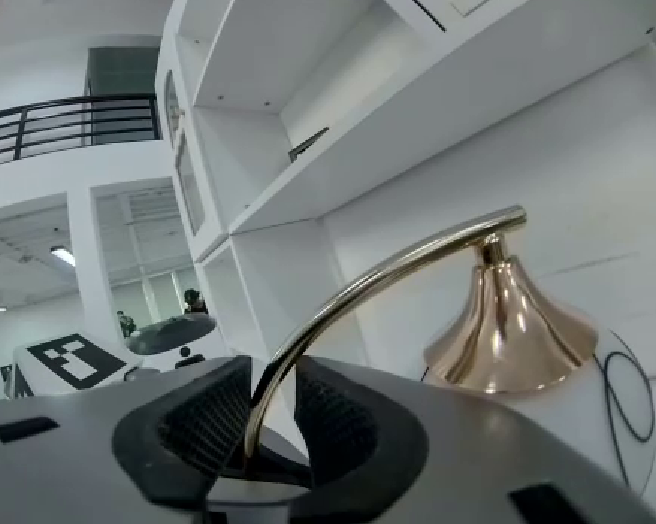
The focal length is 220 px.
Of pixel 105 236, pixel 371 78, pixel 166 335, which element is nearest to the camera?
pixel 371 78

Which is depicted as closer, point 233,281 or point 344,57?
point 344,57

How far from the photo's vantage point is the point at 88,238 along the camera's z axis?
3.793 ft

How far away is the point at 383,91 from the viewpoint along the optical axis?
14.3cm

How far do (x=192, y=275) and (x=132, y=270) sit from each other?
1685 millimetres

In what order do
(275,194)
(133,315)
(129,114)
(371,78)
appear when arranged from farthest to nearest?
(133,315)
(129,114)
(371,78)
(275,194)

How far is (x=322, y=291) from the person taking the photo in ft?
1.702

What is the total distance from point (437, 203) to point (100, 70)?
4.421 m

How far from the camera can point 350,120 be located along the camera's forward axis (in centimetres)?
17.0

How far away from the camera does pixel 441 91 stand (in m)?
0.153

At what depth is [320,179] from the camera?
0.277 metres

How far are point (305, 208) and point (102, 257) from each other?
1990 mm

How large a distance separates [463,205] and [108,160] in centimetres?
250.3

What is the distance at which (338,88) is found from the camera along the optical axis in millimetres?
411

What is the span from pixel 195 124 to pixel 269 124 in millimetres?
199

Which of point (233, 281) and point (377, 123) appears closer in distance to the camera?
point (377, 123)

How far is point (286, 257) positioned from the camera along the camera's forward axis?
0.470 metres

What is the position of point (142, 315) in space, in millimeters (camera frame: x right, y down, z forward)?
(-4212, 1356, 4069)

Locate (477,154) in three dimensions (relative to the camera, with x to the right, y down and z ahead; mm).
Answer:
(234, -156, 305)

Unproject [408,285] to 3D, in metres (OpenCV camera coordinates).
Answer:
(0.160, 0.048, 0.450)

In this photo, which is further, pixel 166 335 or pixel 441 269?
pixel 166 335

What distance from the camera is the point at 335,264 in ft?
1.842

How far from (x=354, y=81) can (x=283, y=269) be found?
1.365 feet
